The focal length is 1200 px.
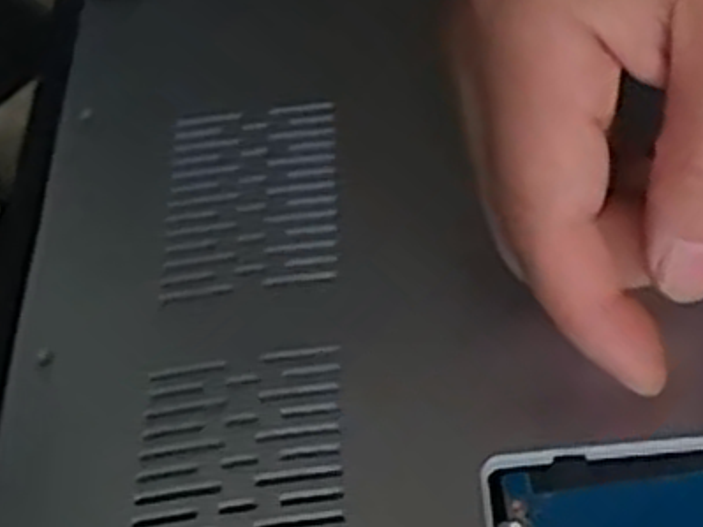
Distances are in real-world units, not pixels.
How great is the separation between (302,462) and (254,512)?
0.044 ft

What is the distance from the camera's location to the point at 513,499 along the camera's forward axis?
24.9cm

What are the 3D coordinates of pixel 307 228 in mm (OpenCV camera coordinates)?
(-10, -9, 295)

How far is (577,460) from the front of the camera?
248mm

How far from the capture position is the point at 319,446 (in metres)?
0.253

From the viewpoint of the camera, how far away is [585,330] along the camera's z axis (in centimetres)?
23.4

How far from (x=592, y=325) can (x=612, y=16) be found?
6.0 centimetres

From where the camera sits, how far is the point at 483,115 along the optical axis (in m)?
0.232

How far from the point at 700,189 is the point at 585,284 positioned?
0.029m

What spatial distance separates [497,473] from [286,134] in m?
0.112

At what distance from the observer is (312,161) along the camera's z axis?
0.310m

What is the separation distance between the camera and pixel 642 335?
234 mm

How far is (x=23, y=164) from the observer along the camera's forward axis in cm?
32.6

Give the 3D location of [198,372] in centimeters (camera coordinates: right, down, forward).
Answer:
(-3.2, 2.3, 26.9)

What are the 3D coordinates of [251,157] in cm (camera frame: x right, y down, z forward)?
(-2.5, -2.7, 31.3)

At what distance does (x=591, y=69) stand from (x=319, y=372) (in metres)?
0.090

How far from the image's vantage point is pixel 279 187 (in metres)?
0.305

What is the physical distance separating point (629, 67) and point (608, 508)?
0.090 metres
